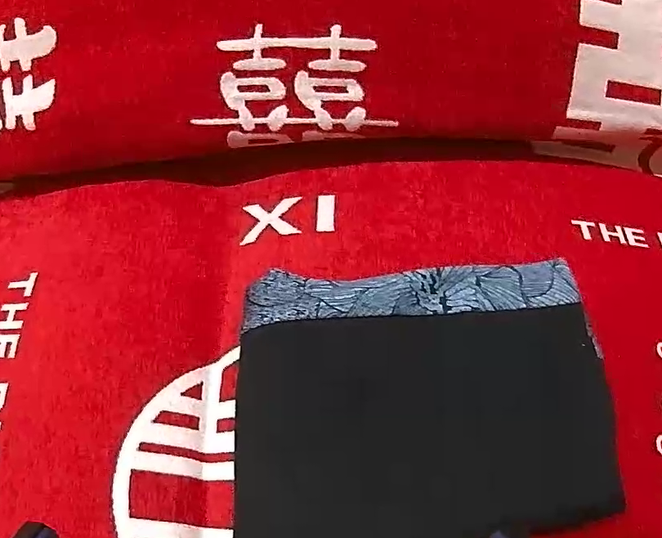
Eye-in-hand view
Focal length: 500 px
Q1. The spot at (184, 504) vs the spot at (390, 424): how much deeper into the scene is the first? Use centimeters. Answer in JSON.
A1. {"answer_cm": 5.2}

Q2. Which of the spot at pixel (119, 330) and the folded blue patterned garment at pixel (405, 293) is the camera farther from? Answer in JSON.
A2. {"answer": "spot at pixel (119, 330)"}

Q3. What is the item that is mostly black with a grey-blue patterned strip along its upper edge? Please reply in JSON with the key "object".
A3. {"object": "folded piece of fabric"}

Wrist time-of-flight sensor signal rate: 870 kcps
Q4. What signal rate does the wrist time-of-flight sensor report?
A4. 870 kcps

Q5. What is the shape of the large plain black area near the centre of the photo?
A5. The black area is roughly rectangular.

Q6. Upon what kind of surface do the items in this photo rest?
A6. They rest on a red fabric surface printed with white characters and lettering.

